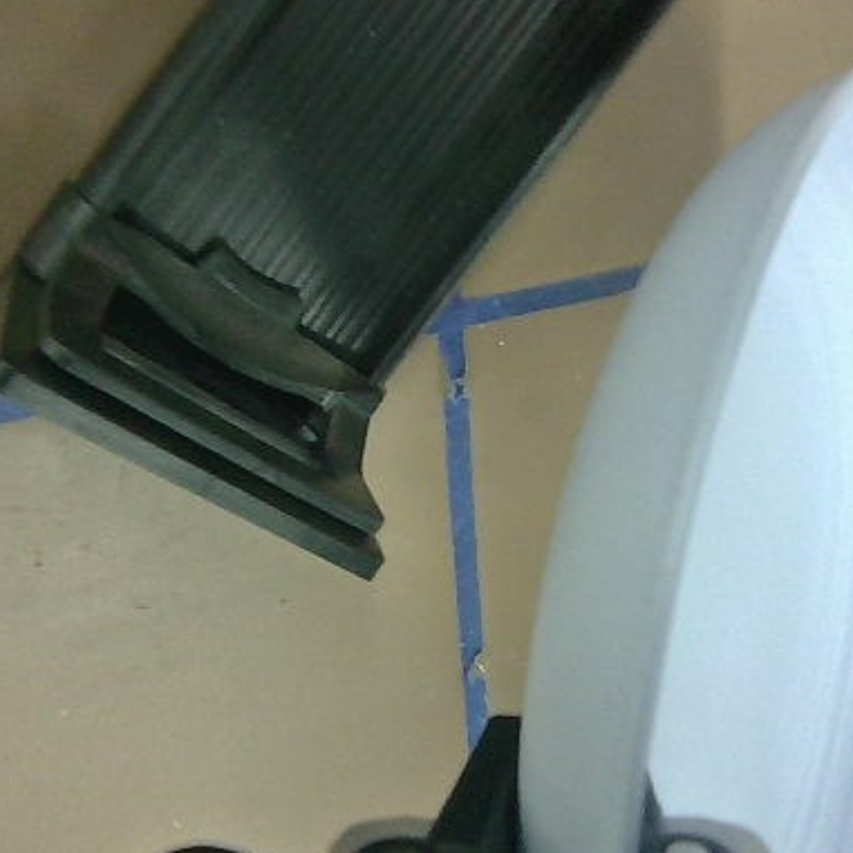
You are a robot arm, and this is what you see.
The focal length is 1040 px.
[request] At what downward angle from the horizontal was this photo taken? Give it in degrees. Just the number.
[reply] 58
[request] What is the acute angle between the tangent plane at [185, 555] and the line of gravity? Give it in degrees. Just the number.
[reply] 90
